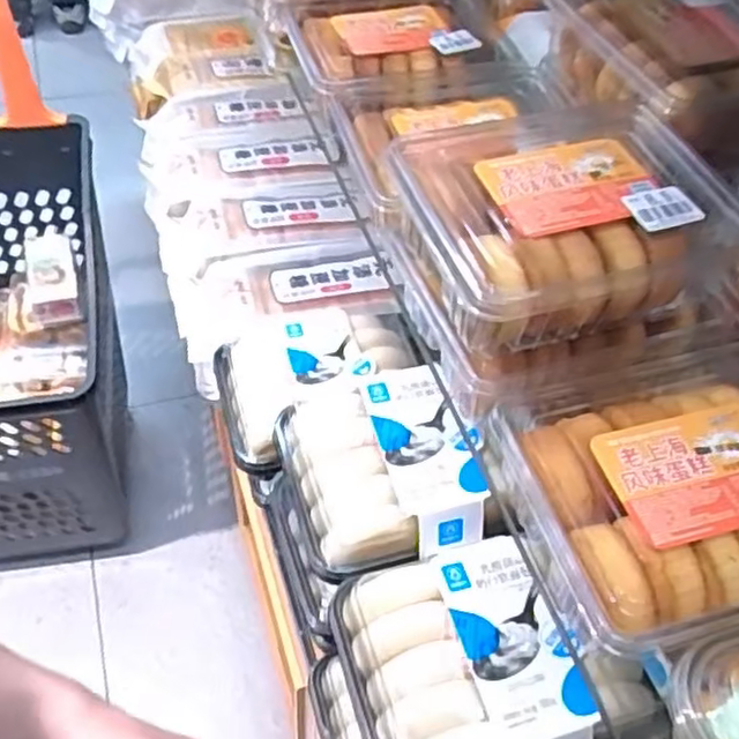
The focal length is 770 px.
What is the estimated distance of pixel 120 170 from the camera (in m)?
1.86

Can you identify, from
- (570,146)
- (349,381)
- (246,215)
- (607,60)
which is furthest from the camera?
(246,215)

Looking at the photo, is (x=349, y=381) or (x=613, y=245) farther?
(x=349, y=381)

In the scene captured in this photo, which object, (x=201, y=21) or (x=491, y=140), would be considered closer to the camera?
(x=491, y=140)

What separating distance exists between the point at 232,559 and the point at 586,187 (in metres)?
1.07

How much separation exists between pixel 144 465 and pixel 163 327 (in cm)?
33.2

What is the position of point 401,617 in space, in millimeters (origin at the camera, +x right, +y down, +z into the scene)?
(21, 166, 515)

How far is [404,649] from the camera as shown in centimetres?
50.3

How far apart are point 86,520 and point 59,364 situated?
251 mm

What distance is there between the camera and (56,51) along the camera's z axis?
7.534 feet

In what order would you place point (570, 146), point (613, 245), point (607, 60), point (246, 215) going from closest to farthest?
1. point (613, 245)
2. point (570, 146)
3. point (607, 60)
4. point (246, 215)

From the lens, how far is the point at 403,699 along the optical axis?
19.20 inches

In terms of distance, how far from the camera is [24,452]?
104.1 centimetres

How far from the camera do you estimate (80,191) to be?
3.819 feet

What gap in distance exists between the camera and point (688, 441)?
41.7cm

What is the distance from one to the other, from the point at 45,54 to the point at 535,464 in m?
2.40

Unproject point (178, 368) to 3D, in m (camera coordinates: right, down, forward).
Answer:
(-0.395, -0.001, 1.590)

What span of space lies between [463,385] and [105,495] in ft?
2.99

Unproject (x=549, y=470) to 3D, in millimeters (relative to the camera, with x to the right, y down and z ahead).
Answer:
(95, 54, 410)

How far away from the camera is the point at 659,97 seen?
0.53m

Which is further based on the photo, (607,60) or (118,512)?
(118,512)

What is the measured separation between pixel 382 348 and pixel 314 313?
83 millimetres

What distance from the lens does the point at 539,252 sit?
42.1 cm
